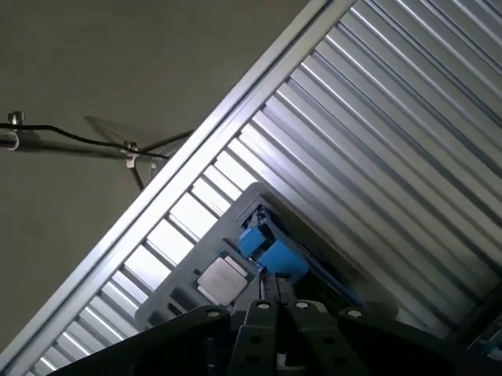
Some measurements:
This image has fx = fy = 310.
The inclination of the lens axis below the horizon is 88°.
